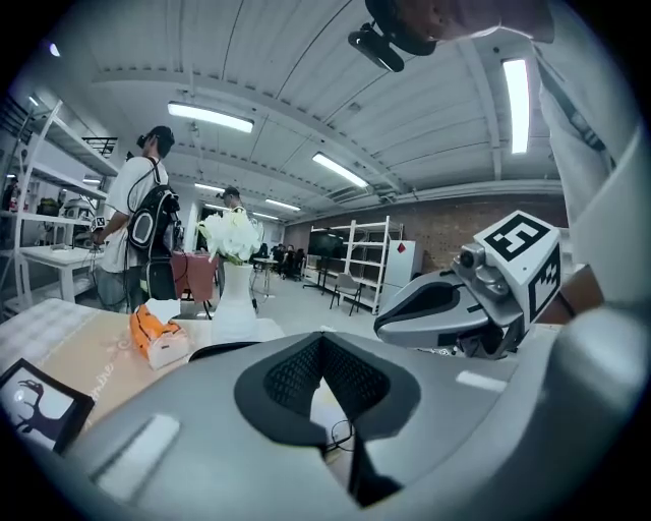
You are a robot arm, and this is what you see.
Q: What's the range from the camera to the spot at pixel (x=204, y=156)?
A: Roughly 8.4 ft from the viewpoint.
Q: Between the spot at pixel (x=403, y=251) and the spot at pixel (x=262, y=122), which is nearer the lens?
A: Looks like the spot at pixel (x=262, y=122).
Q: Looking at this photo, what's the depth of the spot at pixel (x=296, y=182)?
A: Maybe 12.9 ft.
